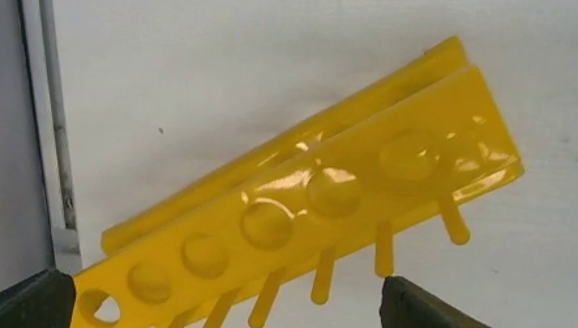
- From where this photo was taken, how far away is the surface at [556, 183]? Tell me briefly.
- Depth: 0.301 meters.
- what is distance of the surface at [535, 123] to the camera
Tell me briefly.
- About 0.295 meters from the camera.
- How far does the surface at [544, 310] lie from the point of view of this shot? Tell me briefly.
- Its depth is about 0.319 meters.
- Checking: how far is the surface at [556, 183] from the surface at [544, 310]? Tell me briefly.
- roughly 0.074 meters
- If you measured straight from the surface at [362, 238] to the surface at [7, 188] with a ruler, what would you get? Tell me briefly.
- Just about 0.258 meters.
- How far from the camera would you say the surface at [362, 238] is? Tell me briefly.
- The depth is 0.231 meters.
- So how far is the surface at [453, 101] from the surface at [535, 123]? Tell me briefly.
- That's roughly 0.106 meters.
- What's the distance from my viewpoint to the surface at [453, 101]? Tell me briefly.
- It's roughly 0.210 meters from the lens.
